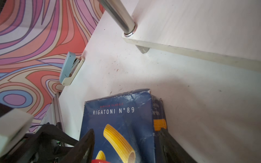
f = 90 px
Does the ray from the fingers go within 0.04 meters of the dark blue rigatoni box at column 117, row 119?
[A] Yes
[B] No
[A] Yes
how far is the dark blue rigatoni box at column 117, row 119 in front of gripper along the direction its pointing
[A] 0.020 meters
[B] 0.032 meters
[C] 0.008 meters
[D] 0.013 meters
[B] 0.032 meters
